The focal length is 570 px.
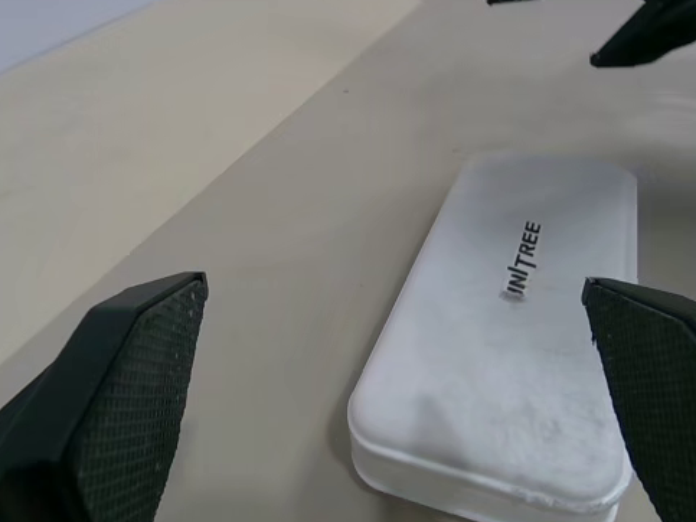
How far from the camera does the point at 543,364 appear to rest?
0.592 ft

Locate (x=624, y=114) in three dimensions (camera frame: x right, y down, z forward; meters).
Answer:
(0.182, -0.097, 0.367)

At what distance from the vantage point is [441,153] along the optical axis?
0.35 metres

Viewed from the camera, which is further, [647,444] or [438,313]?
[438,313]

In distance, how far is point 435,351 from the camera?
0.633 feet

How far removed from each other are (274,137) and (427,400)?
274 mm

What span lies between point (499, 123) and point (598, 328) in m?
0.30

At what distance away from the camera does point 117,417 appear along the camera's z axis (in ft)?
0.22

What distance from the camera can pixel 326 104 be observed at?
439 millimetres

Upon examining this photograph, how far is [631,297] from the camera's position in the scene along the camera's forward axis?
0.09 m

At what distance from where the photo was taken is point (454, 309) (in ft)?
0.69

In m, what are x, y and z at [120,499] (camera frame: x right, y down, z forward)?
(-0.027, 0.028, 0.067)

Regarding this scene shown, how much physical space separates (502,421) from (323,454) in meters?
0.06

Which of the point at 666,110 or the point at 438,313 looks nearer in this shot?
the point at 438,313

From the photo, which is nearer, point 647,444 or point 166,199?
point 647,444

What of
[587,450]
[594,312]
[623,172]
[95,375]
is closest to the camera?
[95,375]

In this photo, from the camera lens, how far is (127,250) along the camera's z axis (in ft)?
1.04

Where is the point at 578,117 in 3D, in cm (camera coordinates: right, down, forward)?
(15.2, -9.5, 37.1)

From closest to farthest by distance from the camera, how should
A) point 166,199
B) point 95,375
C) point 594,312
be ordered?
point 95,375
point 594,312
point 166,199

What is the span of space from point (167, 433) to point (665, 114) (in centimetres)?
38.1

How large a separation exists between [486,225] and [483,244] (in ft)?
0.04

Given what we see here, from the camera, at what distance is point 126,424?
69 millimetres

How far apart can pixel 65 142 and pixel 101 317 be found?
0.43m
